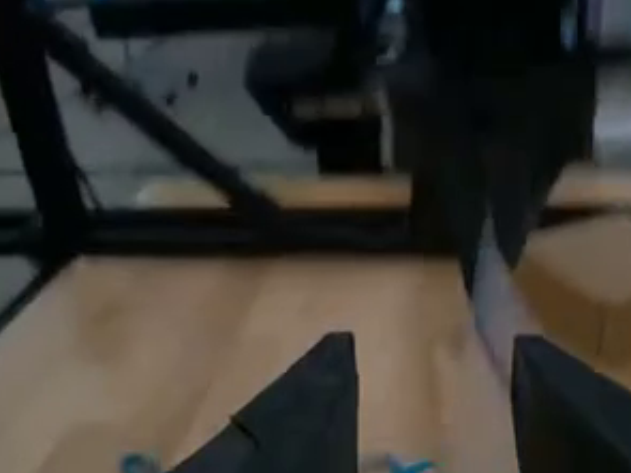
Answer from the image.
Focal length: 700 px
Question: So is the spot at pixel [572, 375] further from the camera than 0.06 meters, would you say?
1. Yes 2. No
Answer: 1

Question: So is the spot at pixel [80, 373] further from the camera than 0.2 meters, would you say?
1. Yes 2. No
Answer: 1

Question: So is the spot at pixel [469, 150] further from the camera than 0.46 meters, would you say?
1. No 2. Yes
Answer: 1

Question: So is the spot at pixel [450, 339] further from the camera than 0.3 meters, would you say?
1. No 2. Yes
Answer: 2

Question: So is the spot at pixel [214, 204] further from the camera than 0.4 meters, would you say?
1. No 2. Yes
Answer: 2

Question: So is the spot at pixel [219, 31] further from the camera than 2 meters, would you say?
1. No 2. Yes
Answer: 1

